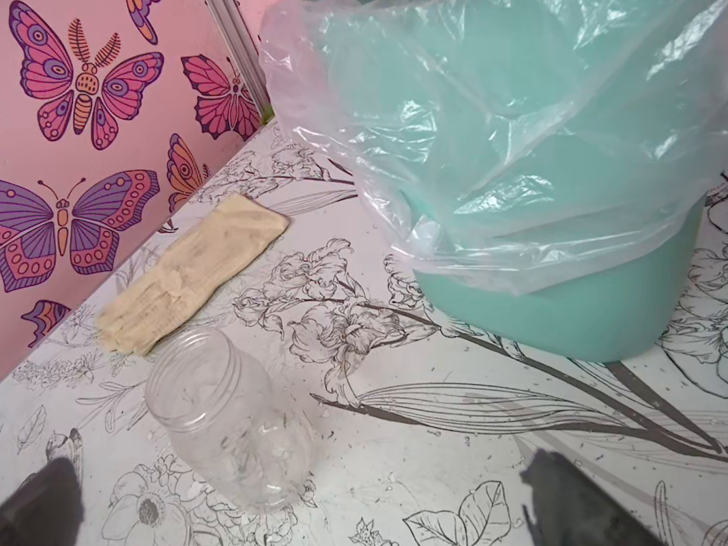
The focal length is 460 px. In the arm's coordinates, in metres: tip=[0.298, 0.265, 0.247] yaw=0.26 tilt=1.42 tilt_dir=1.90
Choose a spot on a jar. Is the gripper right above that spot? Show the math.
Jar: at (239, 429)
Going straight down, the gripper lands: below the image
Gap right in the image ≈ -0.104 m
Gap up in the image ≈ 0.112 m
Image right, in the arm's axes = (cos(yaw), sin(yaw)) = (cos(0.26), sin(0.26)) = (0.966, 0.257)
Image up, in the arm's axes = (-sin(yaw), cos(yaw)) = (-0.257, 0.966)
Move = gap right · image right + gap up · image up = -0.104 · (0.966, 0.257) + 0.112 · (-0.257, 0.966) = (-0.129, 0.081) m
Goal = tip + move = (0.298, 0.265) + (-0.129, 0.081) = (0.169, 0.346) m
Distance to move = √((-0.129)² + 0.081²) = 0.152 m
Lined up (within 0.02 m)? 0.152 ≥ 0.02, so no
